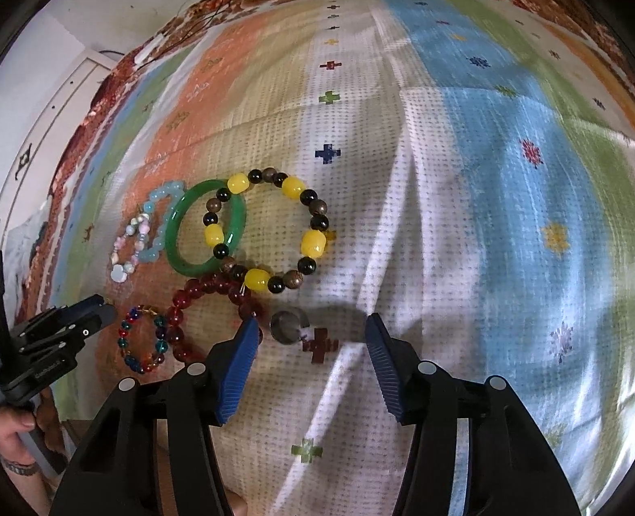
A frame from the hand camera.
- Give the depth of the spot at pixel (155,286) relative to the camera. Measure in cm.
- 16.3 cm
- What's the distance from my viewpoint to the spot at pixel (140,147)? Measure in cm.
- 24.6 cm
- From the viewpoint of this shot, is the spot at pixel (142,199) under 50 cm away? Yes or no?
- yes
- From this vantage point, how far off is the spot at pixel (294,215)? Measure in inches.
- 5.6 in
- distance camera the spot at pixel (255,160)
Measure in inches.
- 6.5 in
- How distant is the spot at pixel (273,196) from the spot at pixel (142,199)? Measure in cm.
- 15.9 cm
